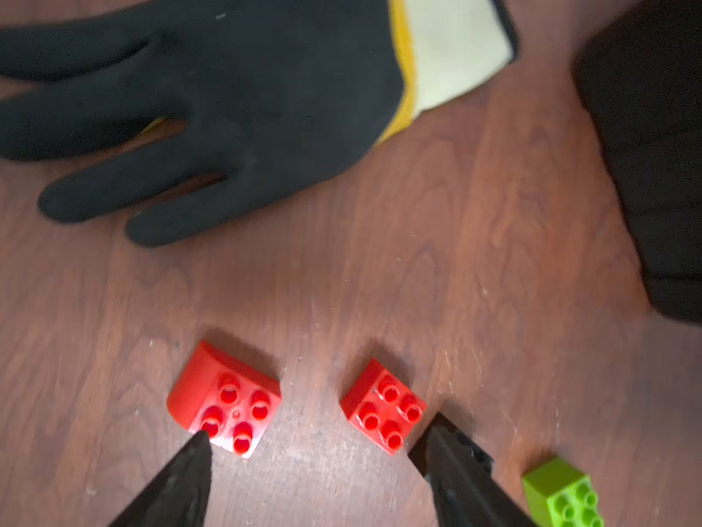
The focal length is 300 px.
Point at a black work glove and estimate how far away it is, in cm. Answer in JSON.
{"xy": [250, 105], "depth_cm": 13.9}
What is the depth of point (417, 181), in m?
0.173
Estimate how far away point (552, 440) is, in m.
0.198
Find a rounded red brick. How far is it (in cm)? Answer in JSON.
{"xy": [227, 402], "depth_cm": 13.3}
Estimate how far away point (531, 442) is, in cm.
19.5
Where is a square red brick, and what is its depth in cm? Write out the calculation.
Position in the image: (384, 410)
Edges: (362, 433), (402, 384)
Span in the image = sqrt((402 - 362)^2 + (433 - 384)^2) = 63 px
Actual span: about 3.1 cm
Depth = focal length * actual span / span in the image = 300 * 3.1 / 63 = 14.8 cm
